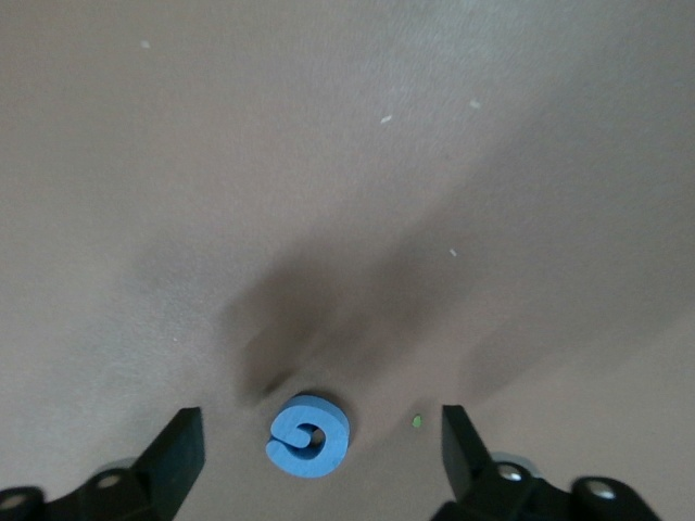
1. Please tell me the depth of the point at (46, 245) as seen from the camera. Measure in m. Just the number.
0.160
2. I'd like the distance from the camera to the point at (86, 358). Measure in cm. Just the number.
16.9
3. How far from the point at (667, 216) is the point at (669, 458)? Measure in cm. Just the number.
10.0
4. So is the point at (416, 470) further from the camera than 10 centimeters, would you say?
Yes
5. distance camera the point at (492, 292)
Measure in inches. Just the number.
6.3
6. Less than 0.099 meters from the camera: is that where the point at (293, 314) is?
No
